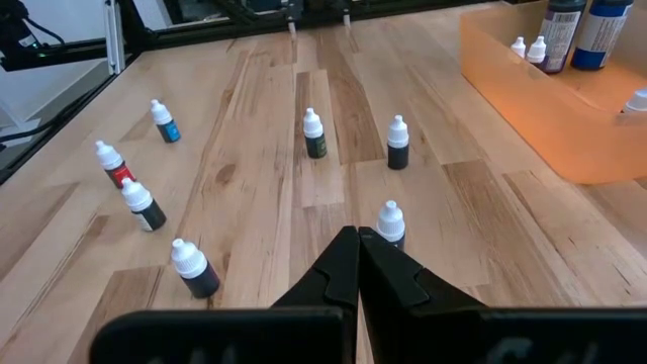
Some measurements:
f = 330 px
approach-axis distance from the gripper tips to the orange tray @ 547,91: 6 in.
TCP correction for the orange tray @ 547,91: 6 in to the right, 1 in up.
